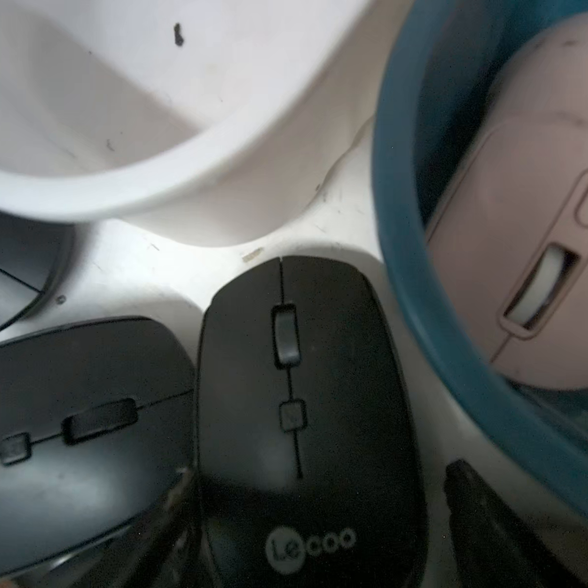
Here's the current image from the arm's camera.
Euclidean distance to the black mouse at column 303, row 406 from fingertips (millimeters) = 29
